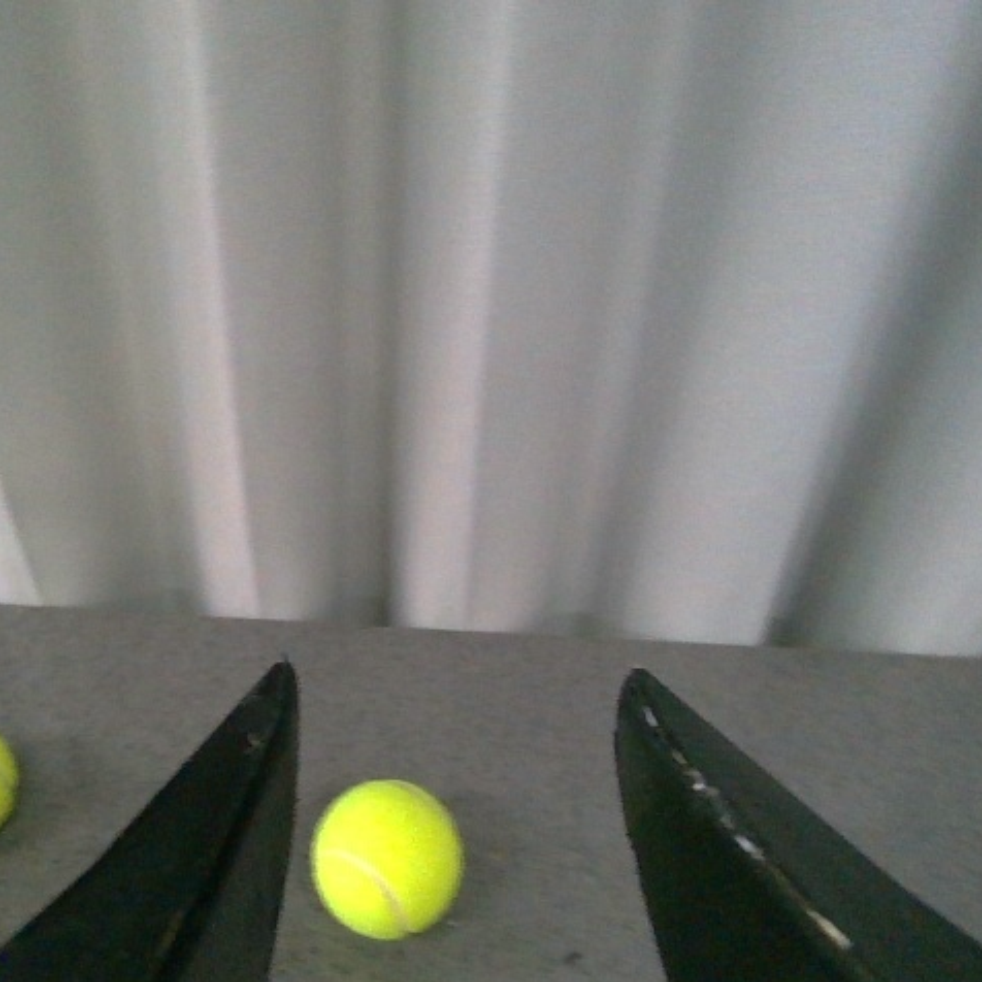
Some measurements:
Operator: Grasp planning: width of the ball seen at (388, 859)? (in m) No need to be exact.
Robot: 0.07
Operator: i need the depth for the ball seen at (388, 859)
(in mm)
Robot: 350
